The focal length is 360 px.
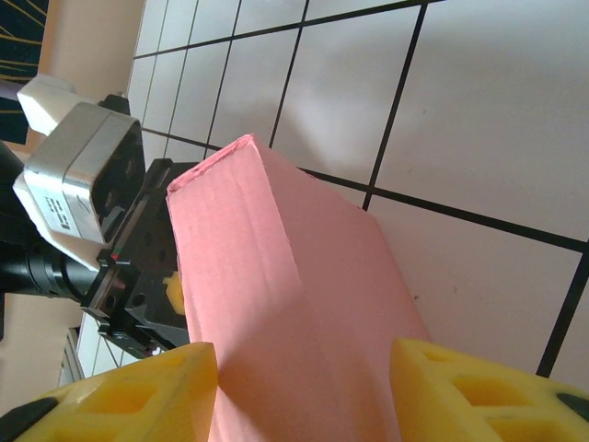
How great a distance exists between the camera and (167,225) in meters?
0.19

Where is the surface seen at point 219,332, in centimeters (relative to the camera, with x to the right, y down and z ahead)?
(-2.0, 2.9, 9.9)

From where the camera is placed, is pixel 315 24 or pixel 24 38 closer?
pixel 315 24

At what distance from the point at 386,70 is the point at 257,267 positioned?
15.0cm

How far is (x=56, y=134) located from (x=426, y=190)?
0.512ft

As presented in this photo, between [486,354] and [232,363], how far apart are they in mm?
109

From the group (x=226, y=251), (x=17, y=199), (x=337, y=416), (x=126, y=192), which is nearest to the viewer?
(x=337, y=416)

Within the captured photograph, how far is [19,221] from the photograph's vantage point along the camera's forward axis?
195 millimetres

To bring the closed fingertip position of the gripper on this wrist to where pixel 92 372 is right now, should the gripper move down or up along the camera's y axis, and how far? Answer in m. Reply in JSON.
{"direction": "down", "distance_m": 0.189}

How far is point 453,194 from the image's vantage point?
0.537 feet

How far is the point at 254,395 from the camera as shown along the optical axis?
0.09 meters

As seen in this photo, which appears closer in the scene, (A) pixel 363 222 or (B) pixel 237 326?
(B) pixel 237 326

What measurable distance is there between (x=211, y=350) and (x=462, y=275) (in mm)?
116

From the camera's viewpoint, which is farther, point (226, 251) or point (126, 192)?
point (126, 192)

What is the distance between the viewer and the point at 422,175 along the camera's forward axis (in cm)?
17.6

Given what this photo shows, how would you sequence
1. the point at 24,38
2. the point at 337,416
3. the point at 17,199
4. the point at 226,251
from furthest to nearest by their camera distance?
the point at 24,38 > the point at 17,199 > the point at 226,251 > the point at 337,416

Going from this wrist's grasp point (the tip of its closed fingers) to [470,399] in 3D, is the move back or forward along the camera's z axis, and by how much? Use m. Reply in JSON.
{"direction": "back", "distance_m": 0.021}

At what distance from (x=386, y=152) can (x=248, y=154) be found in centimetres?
10.2

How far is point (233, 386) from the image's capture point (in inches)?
3.56

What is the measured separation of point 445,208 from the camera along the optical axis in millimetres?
165

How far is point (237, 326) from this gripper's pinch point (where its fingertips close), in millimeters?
19

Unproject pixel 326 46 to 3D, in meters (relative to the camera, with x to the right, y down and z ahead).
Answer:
(0.021, -0.116, 0.236)

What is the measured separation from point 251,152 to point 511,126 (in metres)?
0.11

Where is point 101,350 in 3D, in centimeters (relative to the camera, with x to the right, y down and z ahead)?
(-27.9, 18.2, 52.2)

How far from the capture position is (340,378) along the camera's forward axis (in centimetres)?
8.6

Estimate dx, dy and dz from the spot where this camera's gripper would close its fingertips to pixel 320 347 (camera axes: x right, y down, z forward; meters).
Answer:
(0.004, -0.005, -0.006)

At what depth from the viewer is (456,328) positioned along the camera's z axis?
0.16 m
